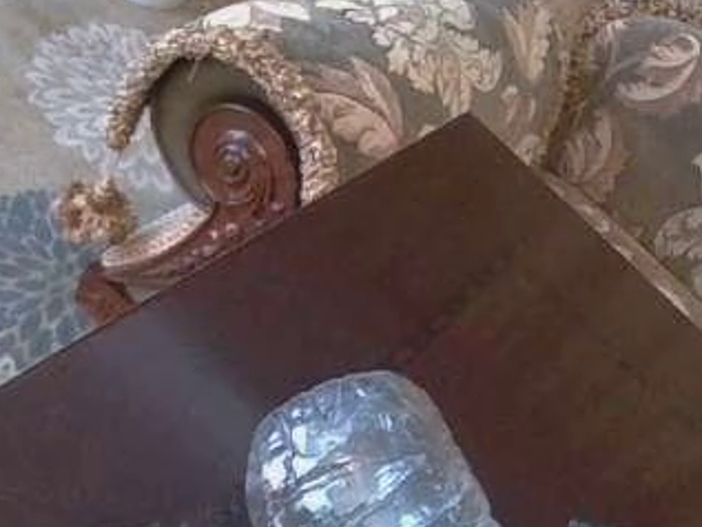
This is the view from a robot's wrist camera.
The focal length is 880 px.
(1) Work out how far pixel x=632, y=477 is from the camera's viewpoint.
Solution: 0.368 meters
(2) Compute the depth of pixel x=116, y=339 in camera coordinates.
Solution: 0.290 meters
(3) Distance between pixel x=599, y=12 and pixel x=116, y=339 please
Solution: 1.211 meters
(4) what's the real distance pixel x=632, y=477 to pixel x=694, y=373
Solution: 0.093 meters
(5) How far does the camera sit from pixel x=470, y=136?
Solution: 0.478 meters
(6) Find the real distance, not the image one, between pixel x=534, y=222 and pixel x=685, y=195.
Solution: 0.928 meters
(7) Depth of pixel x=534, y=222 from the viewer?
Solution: 0.453 meters
